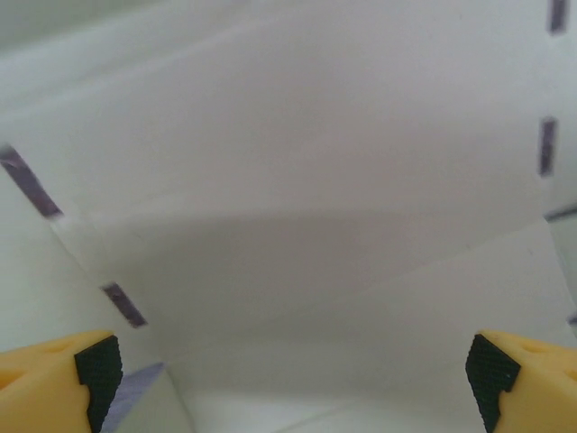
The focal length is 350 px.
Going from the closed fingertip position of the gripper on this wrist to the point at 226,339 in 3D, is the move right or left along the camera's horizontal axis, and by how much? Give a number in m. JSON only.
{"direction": "left", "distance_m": 0.026}

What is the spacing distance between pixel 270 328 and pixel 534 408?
91 mm

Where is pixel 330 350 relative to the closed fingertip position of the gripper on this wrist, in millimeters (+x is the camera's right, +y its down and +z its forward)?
(14, 18, 43)

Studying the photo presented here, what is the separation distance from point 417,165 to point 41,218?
0.551 feet

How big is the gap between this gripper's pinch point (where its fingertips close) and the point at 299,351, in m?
0.047

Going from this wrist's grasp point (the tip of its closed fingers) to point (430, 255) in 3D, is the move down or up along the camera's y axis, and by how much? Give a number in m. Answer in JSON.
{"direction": "up", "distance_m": 0.018}

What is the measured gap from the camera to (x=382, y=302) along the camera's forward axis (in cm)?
13.8

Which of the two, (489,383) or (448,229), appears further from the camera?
(448,229)

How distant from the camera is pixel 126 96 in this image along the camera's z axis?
0.163 metres

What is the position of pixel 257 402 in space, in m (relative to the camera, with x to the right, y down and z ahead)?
(-0.013, 0.072, 0.134)

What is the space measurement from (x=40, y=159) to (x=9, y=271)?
0.052m

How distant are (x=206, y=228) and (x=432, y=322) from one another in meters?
0.098

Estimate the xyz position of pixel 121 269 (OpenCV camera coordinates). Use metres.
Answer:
(-0.073, 0.024, 0.150)

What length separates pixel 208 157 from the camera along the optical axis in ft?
0.510

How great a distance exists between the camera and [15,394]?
0.200 ft

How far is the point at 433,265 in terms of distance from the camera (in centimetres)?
13.9

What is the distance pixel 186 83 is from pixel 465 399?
6.80 inches

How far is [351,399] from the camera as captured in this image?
0.131 metres

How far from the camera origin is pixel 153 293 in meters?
0.146

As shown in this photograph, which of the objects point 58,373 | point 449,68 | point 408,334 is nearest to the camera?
point 58,373

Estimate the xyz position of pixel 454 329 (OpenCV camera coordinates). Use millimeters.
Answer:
(62, 44, 133)

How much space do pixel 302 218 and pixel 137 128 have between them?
0.086 metres

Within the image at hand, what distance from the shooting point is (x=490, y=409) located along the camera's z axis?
0.274 feet

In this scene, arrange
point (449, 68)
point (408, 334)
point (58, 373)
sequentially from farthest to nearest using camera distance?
point (449, 68), point (408, 334), point (58, 373)

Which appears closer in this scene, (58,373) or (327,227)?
(58,373)

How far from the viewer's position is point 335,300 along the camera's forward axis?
0.140 m

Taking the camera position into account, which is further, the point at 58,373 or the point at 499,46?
the point at 499,46
